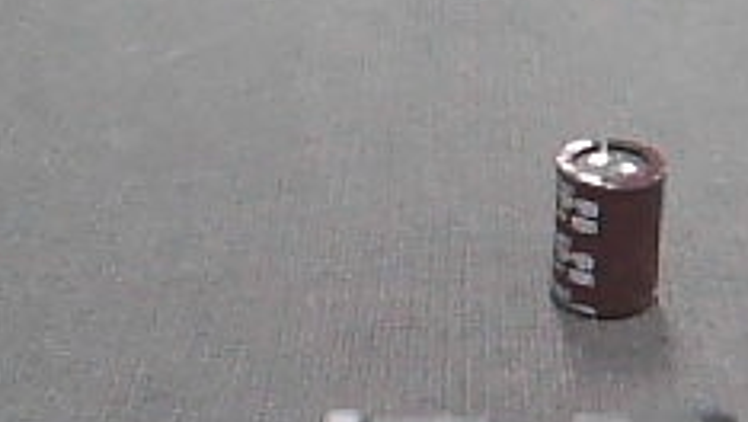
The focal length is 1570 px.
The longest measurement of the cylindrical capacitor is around 49 mm.
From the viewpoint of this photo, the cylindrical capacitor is 421 mm away.
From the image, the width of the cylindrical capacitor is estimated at 28 mm.
